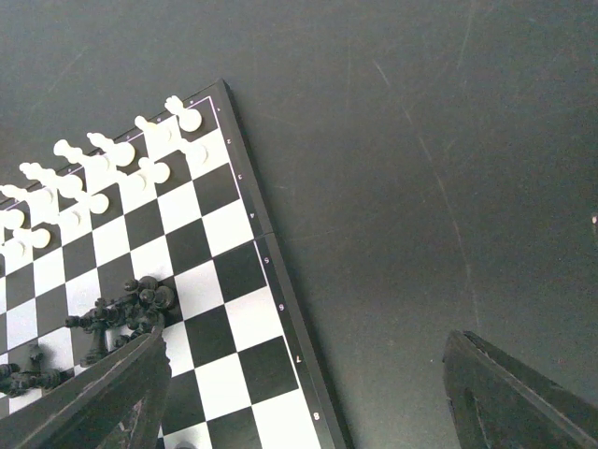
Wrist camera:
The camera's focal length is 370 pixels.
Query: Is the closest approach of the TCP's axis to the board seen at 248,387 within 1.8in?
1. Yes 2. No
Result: 2
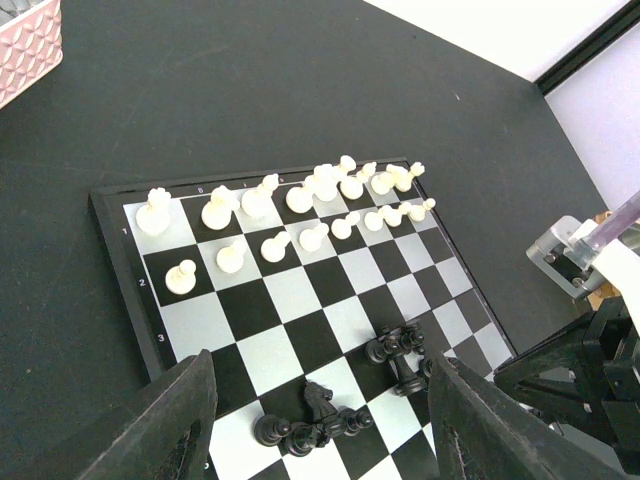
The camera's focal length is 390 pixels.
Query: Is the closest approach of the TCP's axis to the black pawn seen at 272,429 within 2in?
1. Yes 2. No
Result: 2
